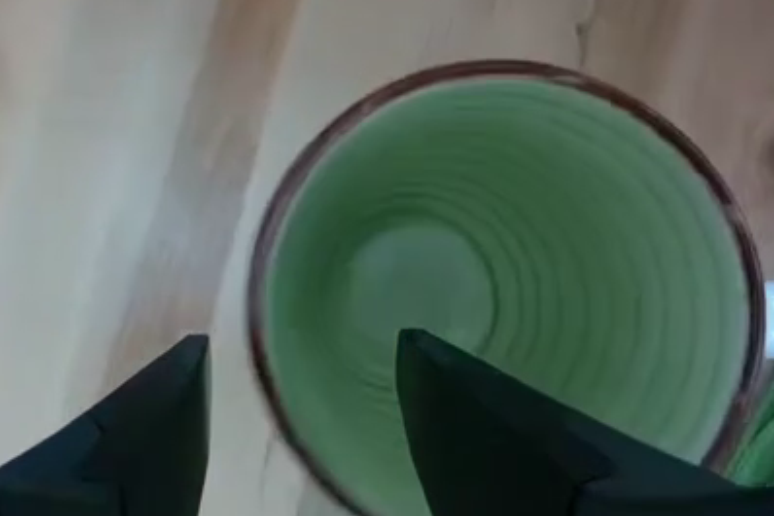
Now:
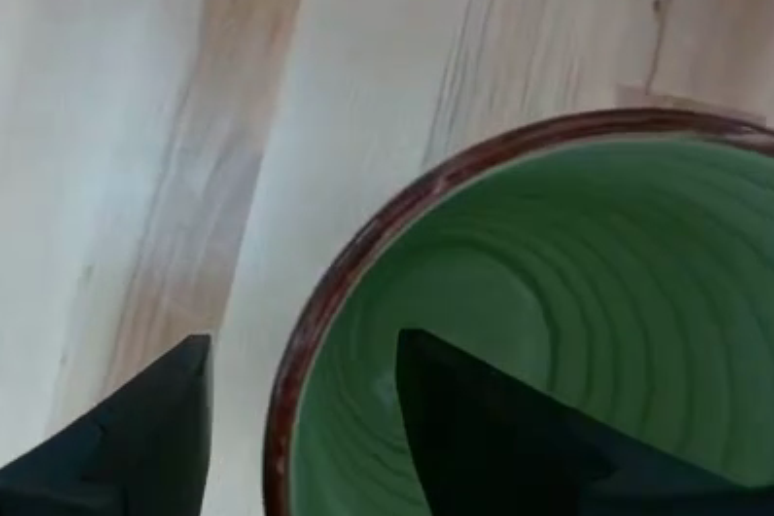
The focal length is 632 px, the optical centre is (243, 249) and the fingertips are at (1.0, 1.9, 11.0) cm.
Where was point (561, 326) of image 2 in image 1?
[500, 290]
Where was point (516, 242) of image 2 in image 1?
[463, 210]
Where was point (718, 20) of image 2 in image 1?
[627, 45]
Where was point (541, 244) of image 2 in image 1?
[483, 214]
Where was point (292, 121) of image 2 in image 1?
[283, 117]
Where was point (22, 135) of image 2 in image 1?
[58, 130]
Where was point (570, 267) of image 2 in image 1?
[507, 234]
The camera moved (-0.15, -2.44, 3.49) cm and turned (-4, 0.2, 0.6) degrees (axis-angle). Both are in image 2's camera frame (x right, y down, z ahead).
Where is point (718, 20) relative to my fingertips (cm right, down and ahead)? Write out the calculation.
Same point in image 1: (627, 45)
Lens distortion: small
Corrected for the turn = (627, 45) rotated by (4, -0.2, -0.6) degrees = (631, -9)
Parallax in x = 631 - 718 = -87 px
Pixels from centre = 631 - 243 = 388 px
Depth = (focal length · move right - pixels from centre · move ahead) / parallax = (632 · (-0.15) - 388 · 3.49) / (-87) = (-94.8 - 1354.12) / (-87) = -1448.92 / (-87) = 16.7 cm
Right of the camera ≈ 12.8 cm
Down from the camera ≈ -6.1 cm
From the fingertips = (right, down, depth) - fingertips = (12.8, -6.1, 16.7) - (1.0, 1.9, 11.0) = (11.8, -8.0, 5.7) cm
Between the fingers? no
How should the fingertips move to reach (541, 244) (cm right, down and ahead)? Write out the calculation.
Same point in image 1: (483, 214)
Lens distortion: small
Corrected for the turn = (483, 214) rotated by (4, -0.2, -0.6) degrees = (481, 167)
Parallax in y = 167 - 244 = -77 px
Pixels from centre = 167 - 249 = -82 px
Depth = (focal length · move down - pixels from centre · move ahead) / parallax = (632 · (-2.44) - (-82) · 3.49) / (-77) = (-1542.08 - (-286.18)) / (-77) = -1255.9 / (-77) = 16.3 cm
Right of the camera = (x - centre x) · depth / focal length = (541 - 243) · 16.3 / 632 = 7.7 cm
Down from the camera = (y - centre y) · depth / focal length = (244 - 249) · 16.3 / 632 = -0.1 cm
From the fingertips = (right, down, depth) - fingertips = (7.7, -0.1, 16.3) - (1.0, 1.9, 11.0) = (6.7, -2.0, 5.3) cm
Between the fingers? no
